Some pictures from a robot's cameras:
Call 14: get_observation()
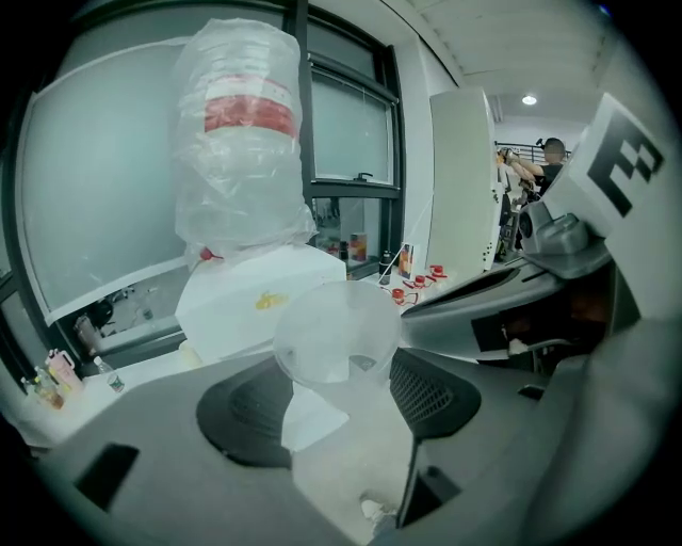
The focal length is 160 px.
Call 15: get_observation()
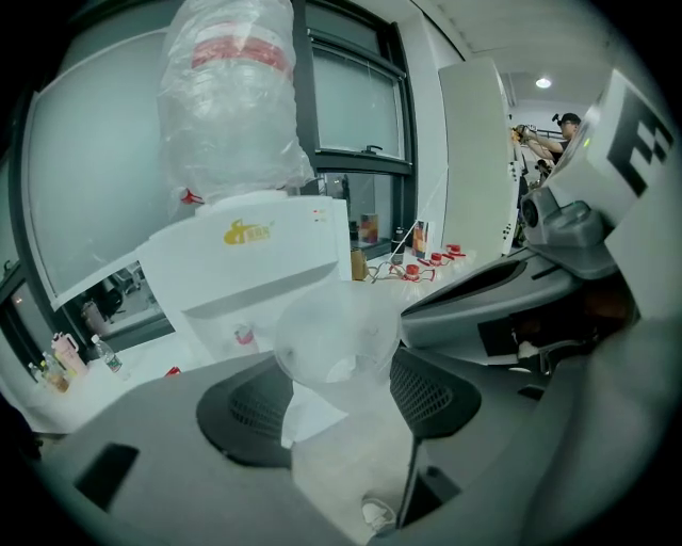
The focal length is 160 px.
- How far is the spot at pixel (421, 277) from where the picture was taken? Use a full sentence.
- The spot at pixel (421, 277) appears at a camera distance of 73.2 cm.
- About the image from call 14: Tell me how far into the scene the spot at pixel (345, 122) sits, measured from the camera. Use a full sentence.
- In camera coordinates, the spot at pixel (345, 122) has a depth of 81.5 cm.
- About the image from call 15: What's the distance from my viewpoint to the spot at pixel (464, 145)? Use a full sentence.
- The image puts the spot at pixel (464, 145) at a depth of 74.0 cm.
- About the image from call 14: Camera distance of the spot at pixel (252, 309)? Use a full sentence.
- The spot at pixel (252, 309) is at a depth of 22.2 cm.
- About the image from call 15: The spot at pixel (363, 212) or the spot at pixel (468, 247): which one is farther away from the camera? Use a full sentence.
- Of the spot at pixel (363, 212) and the spot at pixel (468, 247), the more remote from the camera is the spot at pixel (363, 212).
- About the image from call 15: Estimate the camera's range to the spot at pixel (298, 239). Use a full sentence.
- Relative to the camera, the spot at pixel (298, 239) sits at a depth of 21.5 cm.
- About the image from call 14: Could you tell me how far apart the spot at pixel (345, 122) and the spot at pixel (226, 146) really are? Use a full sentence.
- The 3D distance between the spot at pixel (345, 122) and the spot at pixel (226, 146) comes to 103.9 cm.
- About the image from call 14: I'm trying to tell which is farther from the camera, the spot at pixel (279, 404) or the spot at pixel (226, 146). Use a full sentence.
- Looking at the spot at pixel (279, 404) and the spot at pixel (226, 146), the one further back is the spot at pixel (226, 146).
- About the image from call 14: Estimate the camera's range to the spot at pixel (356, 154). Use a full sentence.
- The distance between the lens and the spot at pixel (356, 154) is 94.0 cm.
